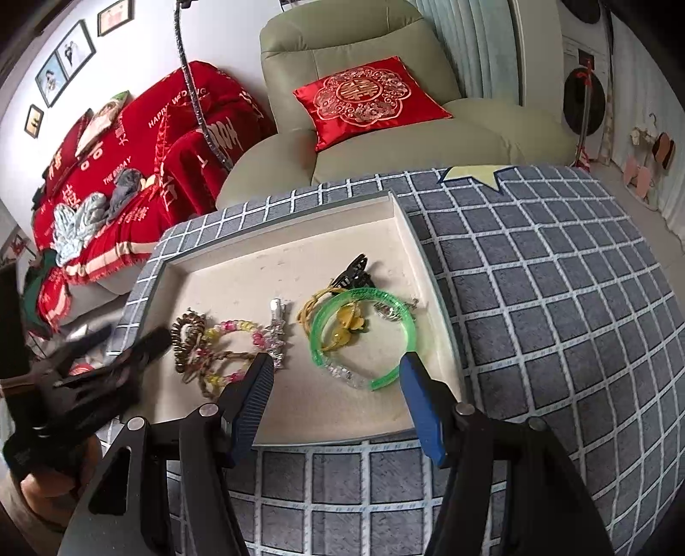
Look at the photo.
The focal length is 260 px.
which of the surface at (x=459, y=228) and the surface at (x=326, y=348) does the camera see from farther away
Reply in plain English.
Answer:
The surface at (x=459, y=228) is farther.
Between the surface at (x=323, y=253) and the surface at (x=338, y=514), which is nearer the lens? Reply in plain English.
Answer:
The surface at (x=338, y=514) is nearer the lens.
Say the depth of the surface at (x=269, y=461). Measure in mm. A rough figure will do. Reply in plain English.
Answer:
Roughly 158 mm.
Estimate the distance that separates the surface at (x=289, y=175) and the surface at (x=246, y=459). Measure in mm. A rough figure will do. Reply in plain English.
Answer:
roughly 554 mm
From where this photo was taken, how far away is the surface at (x=289, y=175), in mm? A rough figure will do. Reply in plain English.
Answer:
Estimated at 552 mm.
how far apart the surface at (x=459, y=228) and the surface at (x=323, y=253)
Measure in mm. A rough figure will do. Reply in plain English.
Answer:
140 mm or so.
Need depth of the surface at (x=246, y=459) from the camera. Measure in mm. A rough figure will do. Reply in plain English.
Answer:
I'd say 161 mm.
